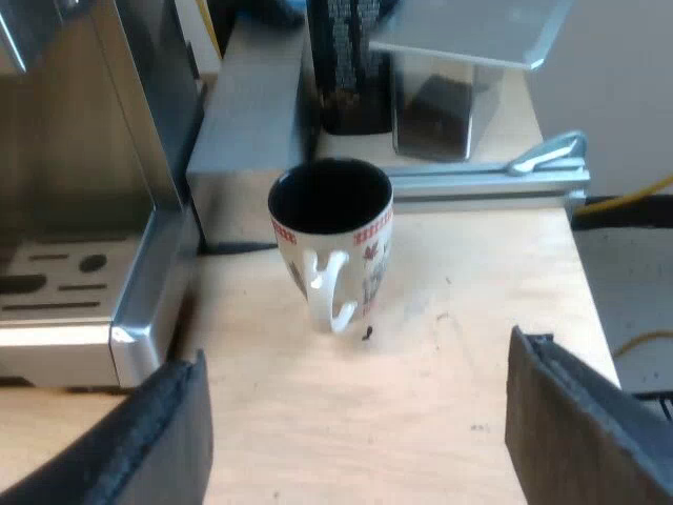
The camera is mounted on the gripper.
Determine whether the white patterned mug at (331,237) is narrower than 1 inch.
No.

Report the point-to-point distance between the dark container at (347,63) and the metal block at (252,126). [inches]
4.8 inches.

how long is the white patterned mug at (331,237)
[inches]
4.7 inches.

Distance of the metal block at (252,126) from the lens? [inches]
20.8 inches.

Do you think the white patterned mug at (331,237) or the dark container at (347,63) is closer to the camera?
The white patterned mug.

